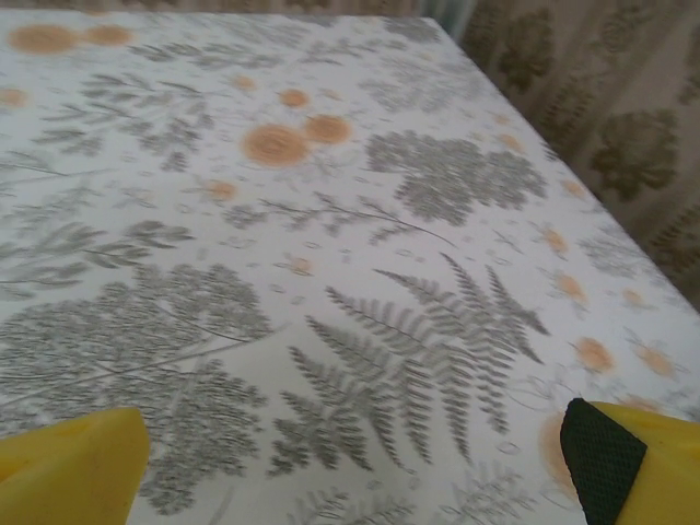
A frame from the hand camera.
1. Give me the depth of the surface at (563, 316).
approx. 23.8 cm
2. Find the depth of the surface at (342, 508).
approx. 16.1 cm
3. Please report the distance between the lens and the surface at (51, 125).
approx. 24.5 cm
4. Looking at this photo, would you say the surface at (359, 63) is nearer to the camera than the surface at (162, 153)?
no
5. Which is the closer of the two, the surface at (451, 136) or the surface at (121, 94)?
the surface at (121, 94)
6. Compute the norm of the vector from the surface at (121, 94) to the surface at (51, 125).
approx. 4.7 cm
